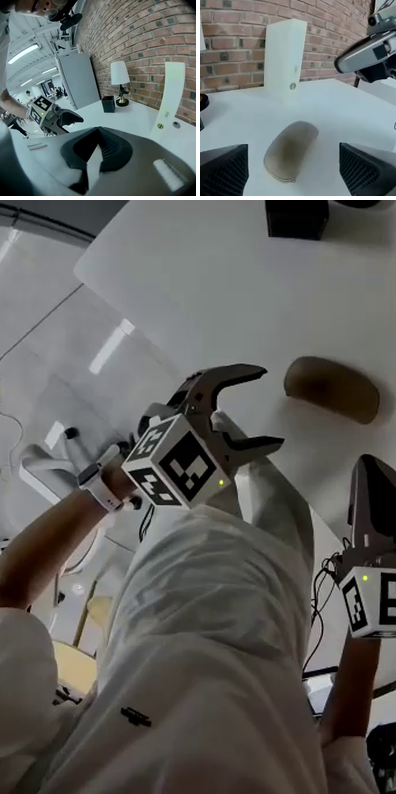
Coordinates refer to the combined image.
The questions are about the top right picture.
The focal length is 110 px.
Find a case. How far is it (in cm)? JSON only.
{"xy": [290, 150], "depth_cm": 20.4}
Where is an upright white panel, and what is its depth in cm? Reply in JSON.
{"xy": [284, 56], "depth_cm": 38.7}
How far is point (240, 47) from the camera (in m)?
0.47
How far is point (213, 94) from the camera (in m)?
0.45
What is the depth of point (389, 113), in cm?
47.5
